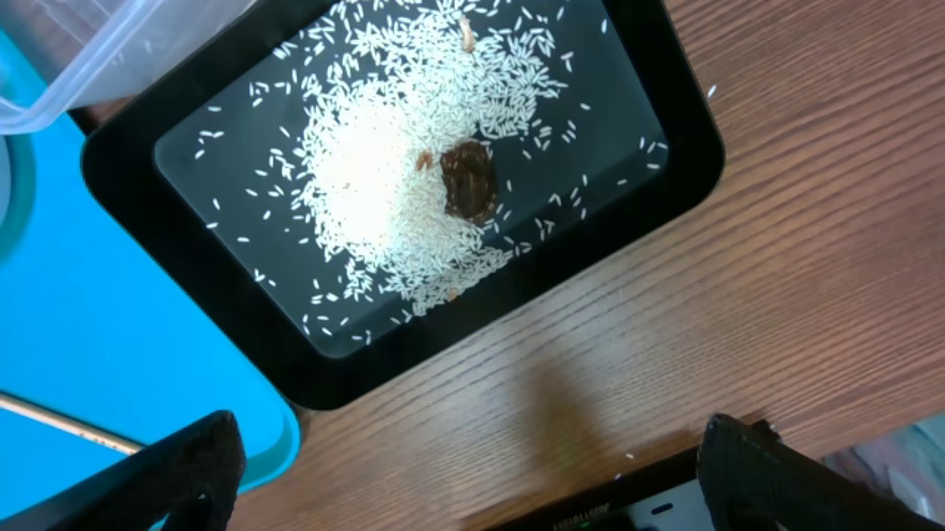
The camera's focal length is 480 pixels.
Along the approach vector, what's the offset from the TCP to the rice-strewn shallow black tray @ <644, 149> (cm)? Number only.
20.1
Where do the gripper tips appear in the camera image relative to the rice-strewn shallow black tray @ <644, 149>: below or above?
below
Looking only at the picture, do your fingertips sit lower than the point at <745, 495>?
no
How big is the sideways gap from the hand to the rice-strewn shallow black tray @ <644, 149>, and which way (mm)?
right: 98
